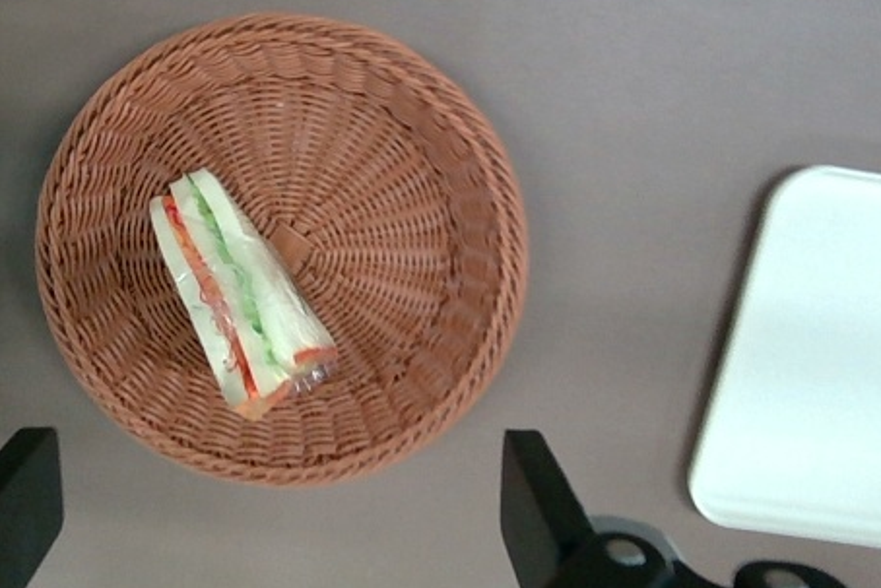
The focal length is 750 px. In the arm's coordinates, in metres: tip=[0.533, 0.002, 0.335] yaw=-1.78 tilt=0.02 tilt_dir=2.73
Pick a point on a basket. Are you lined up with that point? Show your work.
Basket: pixel (348, 148)
Spot straight below the gripper: (322, 188)
Offset right in the picture ≈ 0.017 m
Offset up in the picture ≈ 0.026 m
Picture right, in the arm's axes = (cos(yaw), sin(yaw)) = (cos(-1.78), sin(-1.78)) = (-0.208, -0.978)
Picture up, in the arm's axes = (-sin(yaw), cos(yaw)) = (0.978, -0.208)
Move = offset right · picture right + offset up · picture up = 0.017 · (-0.208, -0.978) + 0.026 · (0.978, -0.208) = (0.022, -0.022) m
Target = tip + move = (0.533, 0.002) + (0.022, -0.022) = (0.555, -0.020) m
Distance to move = √(0.022² + (-0.022)²) = 0.031 m
Lined up (within 0.02 m)? 0.031 ≥ 0.02, so no
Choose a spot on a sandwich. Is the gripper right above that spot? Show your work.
Sandwich: pixel (266, 344)
Spot straight below the gripper: (322, 188)
Offset right in the picture ≈ -0.028 m
Offset up in the picture ≈ -0.066 m
Picture right, in the arm's axes = (cos(yaw), sin(yaw)) = (cos(-1.78), sin(-1.78)) = (-0.208, -0.978)
Picture up, in the arm's axes = (-sin(yaw), cos(yaw)) = (0.978, -0.208)
Move = offset right · picture right + offset up · picture up = -0.028 · (-0.208, -0.978) + (-0.066) · (0.978, -0.208) = (-0.059, 0.041) m
Target = tip + move = (0.533, 0.002) + (-0.059, 0.041) = (0.474, 0.043) m
Distance to move = √((-0.059)² + 0.041²) = 0.072 m
Lined up (within 0.02 m)? 0.072 ≥ 0.02, so no
